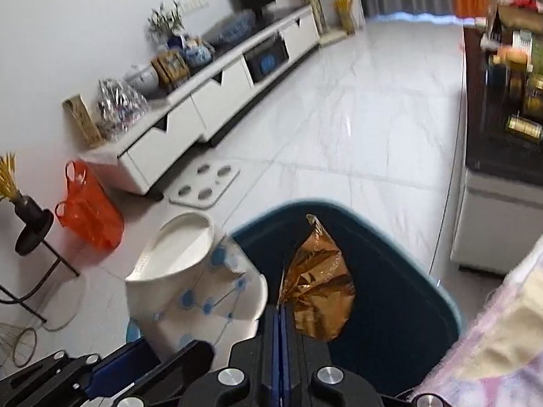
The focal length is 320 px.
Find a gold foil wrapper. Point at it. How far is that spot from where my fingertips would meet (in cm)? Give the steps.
Where the fingertips would meet: at (278, 324), depth ≈ 12.9 cm
Gold foil wrapper: at (317, 283), depth ≈ 14.7 cm
Ahead = object depth - fingertip depth = 14.7 - 12.9 = 1.8 cm
Right of the fingertips ≈ 1.8 cm
Down from the fingertips ≈ -1.5 cm
Total distance = √(ahead² + right² + down²) = √(1.8² + 1.8² + (-1.5)²) = 3.0 cm
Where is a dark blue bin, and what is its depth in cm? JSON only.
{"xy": [404, 322], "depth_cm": 20.9}
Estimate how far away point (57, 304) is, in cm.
122.1
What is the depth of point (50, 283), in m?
1.31
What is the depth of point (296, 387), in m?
0.08
